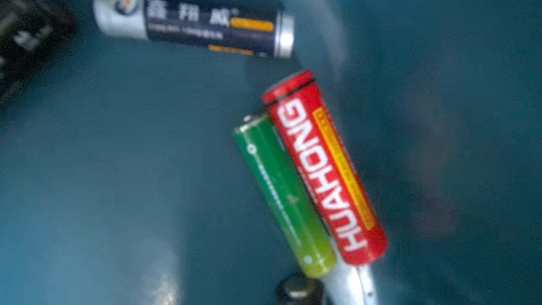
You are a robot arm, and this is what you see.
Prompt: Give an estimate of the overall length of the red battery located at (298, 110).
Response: 47 millimeters

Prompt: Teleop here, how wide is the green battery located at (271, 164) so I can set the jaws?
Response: 10 millimeters

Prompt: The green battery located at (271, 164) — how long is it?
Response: 43 millimeters

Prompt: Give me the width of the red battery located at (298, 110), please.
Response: 12 millimeters

